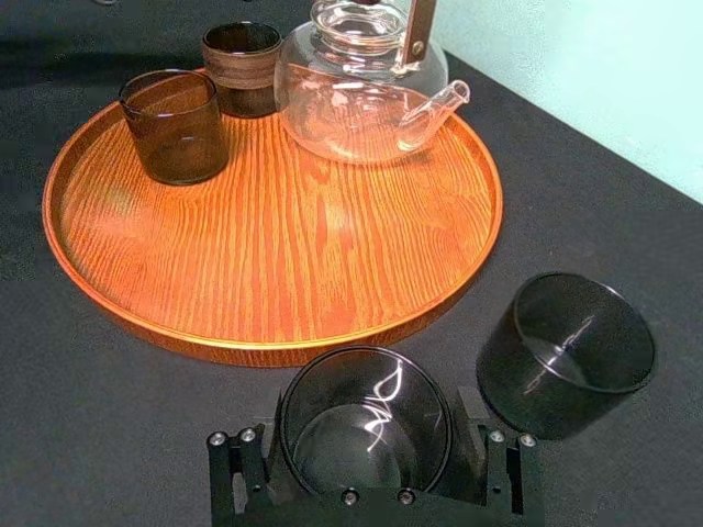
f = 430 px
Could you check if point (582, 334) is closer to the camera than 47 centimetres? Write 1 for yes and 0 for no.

1

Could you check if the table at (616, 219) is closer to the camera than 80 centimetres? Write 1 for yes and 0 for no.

1

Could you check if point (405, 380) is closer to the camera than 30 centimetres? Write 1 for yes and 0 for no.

1

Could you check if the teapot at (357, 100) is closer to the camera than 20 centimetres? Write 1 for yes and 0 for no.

0

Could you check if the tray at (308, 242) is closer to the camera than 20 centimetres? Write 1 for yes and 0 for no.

0

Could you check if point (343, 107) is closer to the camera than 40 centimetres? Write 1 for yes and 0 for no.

1

